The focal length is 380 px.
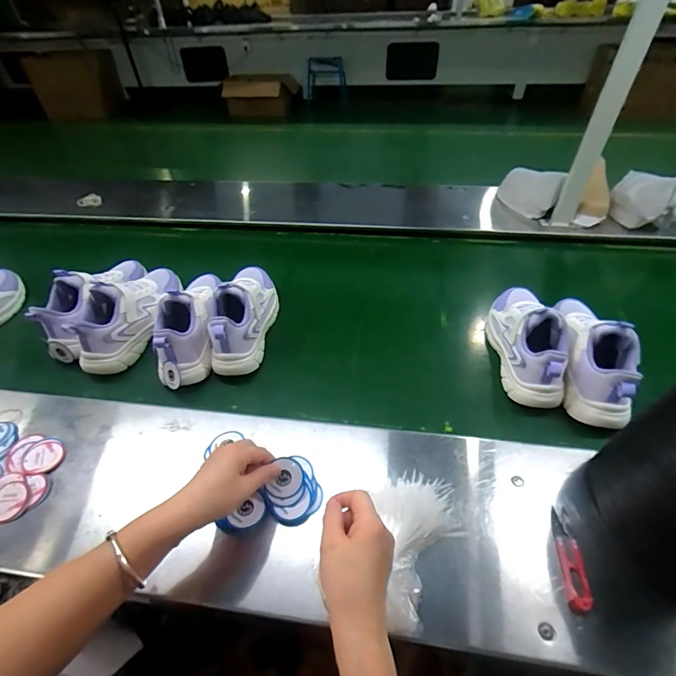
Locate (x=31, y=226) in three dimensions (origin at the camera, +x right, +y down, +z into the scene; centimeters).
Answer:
(-81.8, -29.7, 102.6)

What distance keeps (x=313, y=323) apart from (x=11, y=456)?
1.594ft

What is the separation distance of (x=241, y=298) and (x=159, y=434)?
0.797 feet

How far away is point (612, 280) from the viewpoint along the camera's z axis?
878 millimetres

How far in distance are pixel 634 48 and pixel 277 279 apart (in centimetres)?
74.0

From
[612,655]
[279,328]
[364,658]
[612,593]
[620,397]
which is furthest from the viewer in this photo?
[279,328]

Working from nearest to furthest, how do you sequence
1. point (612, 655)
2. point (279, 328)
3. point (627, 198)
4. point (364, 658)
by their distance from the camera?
1. point (364, 658)
2. point (612, 655)
3. point (279, 328)
4. point (627, 198)

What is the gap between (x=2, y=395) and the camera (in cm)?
60.2

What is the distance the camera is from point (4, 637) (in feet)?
1.02

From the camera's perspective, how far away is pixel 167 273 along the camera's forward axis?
2.550 ft

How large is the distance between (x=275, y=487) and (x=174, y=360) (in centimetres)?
27.8

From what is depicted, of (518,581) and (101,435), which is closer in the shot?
(518,581)

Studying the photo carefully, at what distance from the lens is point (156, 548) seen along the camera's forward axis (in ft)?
1.20

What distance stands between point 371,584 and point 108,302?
24.15 inches

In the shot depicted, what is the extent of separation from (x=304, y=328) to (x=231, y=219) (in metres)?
0.43

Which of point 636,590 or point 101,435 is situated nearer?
point 636,590

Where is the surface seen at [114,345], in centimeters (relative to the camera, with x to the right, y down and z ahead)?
(-37.2, 1.3, 64.0)

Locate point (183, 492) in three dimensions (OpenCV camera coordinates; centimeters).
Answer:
(-15.5, 15.5, 38.7)

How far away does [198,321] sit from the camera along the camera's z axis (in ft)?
2.05

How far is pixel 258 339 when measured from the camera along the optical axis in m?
0.66

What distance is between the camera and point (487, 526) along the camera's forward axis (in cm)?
44.5

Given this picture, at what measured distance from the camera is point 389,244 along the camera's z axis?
3.038 ft

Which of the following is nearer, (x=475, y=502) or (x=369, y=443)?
(x=475, y=502)
